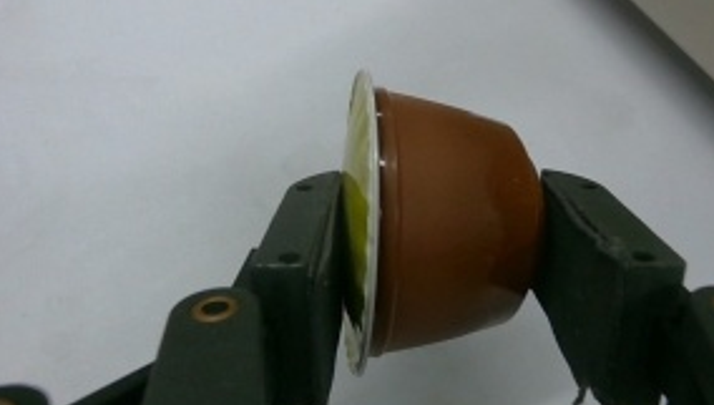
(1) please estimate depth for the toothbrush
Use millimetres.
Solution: not in frame
(2) Give the 3D distance separating the brown capsule near (448, 220) and the surface at (587, 330). Use millimetres.
Solution: 26
